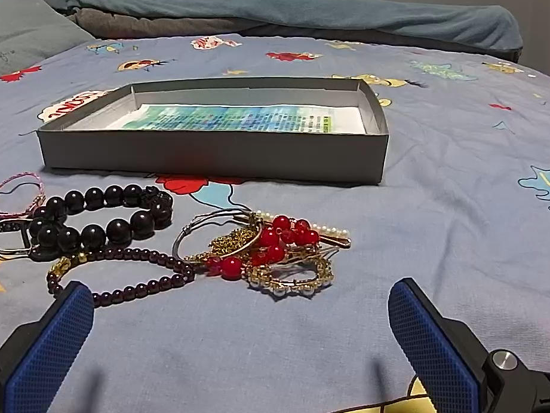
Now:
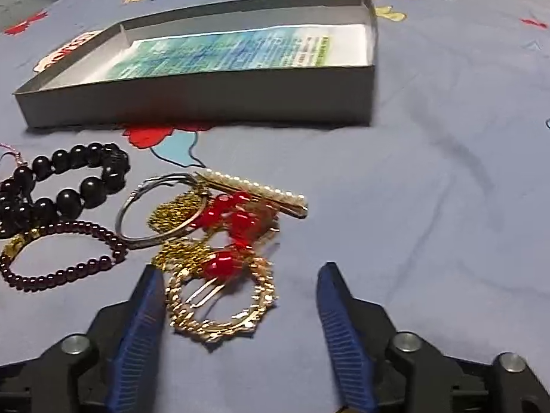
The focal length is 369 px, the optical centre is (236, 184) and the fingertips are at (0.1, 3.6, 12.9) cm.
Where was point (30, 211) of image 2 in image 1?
[77, 236]
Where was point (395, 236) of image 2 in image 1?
[423, 259]
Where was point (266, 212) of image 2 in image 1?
[317, 243]
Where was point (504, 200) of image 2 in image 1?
[497, 234]
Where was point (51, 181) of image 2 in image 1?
[87, 215]
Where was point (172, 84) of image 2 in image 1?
[203, 138]
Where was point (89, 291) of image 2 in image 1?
[166, 305]
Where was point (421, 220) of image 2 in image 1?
[439, 248]
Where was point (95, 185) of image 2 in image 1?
[146, 218]
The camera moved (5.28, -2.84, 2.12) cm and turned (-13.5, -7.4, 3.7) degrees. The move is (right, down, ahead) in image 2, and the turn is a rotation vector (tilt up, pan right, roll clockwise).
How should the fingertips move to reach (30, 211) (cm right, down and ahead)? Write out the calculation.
In image 1: (77, 236)
Lens distortion: too large to triangulate
Depth ≈ 18.4 cm
Right of the camera ≈ -11.6 cm
Down from the camera ≈ 1.5 cm
From the fingertips = (right, down, depth) - fingertips = (-11.6, 1.5, 18.4) - (0.1, 3.6, 12.9) = (-11.7, -2.1, 5.5) cm
Between the fingers? no
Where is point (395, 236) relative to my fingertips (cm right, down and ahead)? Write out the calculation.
In image 1: (423, 259)
Lens distortion: too large to triangulate
Depth ≈ 13.7 cm
Right of the camera ≈ 6.4 cm
Down from the camera ≈ 2.1 cm
From the fingertips = (right, down, depth) - fingertips = (6.4, 2.1, 13.7) - (0.1, 3.6, 12.9) = (6.3, -1.5, 0.8) cm
Between the fingers? no
